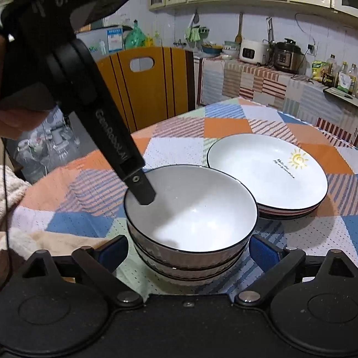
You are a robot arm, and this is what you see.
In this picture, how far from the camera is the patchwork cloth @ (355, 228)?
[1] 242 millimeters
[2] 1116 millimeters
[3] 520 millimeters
[1]
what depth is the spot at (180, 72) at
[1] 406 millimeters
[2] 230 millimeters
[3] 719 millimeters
[3]
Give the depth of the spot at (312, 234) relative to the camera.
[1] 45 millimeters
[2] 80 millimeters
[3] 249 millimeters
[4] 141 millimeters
[3]
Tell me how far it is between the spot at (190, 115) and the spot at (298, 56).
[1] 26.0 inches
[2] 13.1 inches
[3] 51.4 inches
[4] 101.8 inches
[3]
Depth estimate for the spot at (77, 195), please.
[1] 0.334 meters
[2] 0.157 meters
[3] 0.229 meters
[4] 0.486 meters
[1]
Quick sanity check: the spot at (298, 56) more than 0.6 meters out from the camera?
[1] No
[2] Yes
[2]
